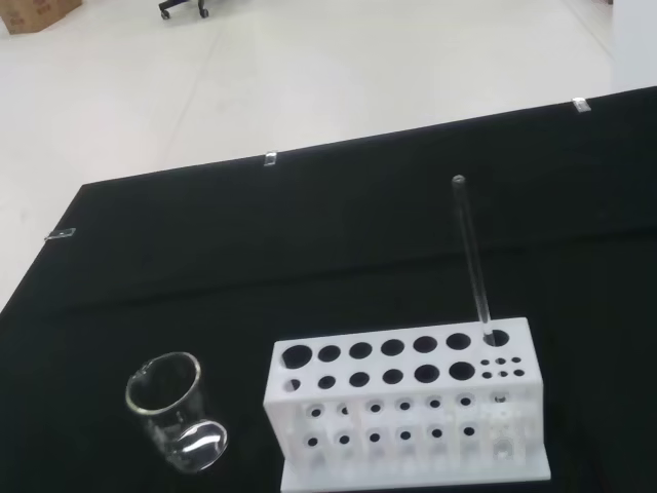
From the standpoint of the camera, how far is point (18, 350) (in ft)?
2.607

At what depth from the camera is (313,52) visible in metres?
3.301

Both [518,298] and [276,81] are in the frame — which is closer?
[518,298]

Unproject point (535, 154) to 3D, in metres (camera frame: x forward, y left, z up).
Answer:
(0.900, -0.291, 0.132)

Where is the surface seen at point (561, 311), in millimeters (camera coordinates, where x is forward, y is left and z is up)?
(661, -240, -68)

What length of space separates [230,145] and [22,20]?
2320 mm

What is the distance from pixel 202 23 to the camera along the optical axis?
4057mm

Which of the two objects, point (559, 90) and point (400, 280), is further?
point (559, 90)

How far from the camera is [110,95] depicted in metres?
3.366

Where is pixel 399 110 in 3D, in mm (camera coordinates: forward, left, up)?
(2619, -285, 572)

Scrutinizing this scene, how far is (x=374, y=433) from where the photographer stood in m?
0.570

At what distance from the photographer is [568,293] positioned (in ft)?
2.227

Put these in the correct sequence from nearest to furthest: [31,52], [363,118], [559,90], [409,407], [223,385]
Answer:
[409,407]
[223,385]
[559,90]
[363,118]
[31,52]

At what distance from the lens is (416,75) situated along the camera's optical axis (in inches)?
111.71

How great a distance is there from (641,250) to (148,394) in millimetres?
547

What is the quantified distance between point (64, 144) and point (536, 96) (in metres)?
2.127

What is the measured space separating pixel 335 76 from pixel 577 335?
8.392ft

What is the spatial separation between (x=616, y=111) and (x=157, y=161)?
207.2 centimetres

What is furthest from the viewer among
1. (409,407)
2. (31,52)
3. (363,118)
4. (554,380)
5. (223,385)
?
(31,52)

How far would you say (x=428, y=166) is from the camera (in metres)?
0.933

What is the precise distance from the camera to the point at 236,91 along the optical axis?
10.153 ft

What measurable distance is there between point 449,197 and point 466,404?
384 mm

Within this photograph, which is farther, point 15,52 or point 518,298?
point 15,52
